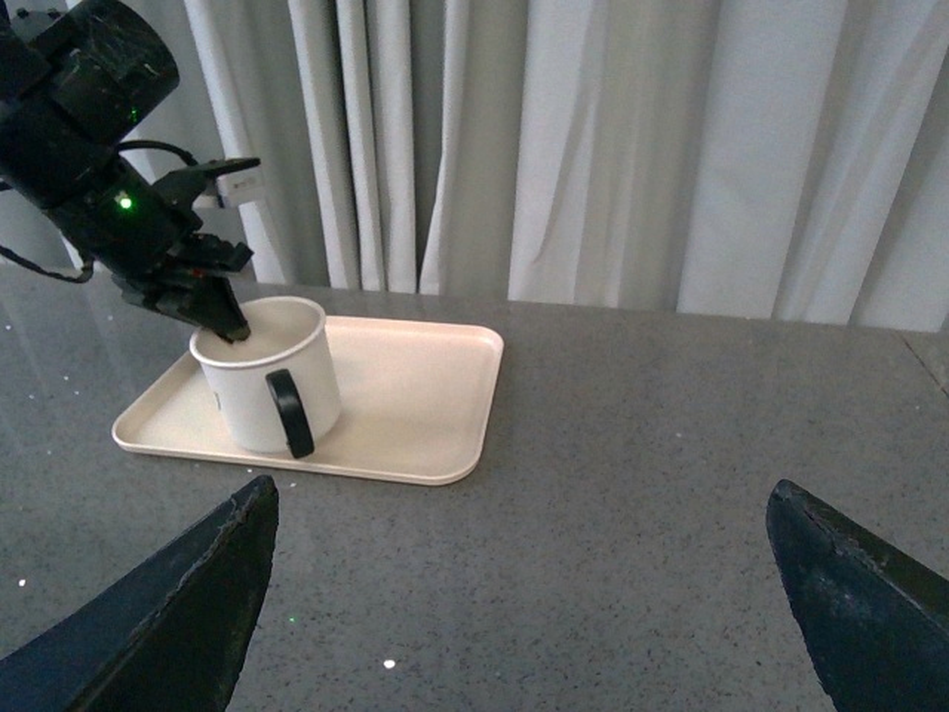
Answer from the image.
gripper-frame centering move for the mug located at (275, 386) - Left by 15 centimeters, then down by 15 centimeters.
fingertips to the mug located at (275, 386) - 34 centimeters.
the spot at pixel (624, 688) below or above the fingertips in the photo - Below.
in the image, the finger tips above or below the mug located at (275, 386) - Below.
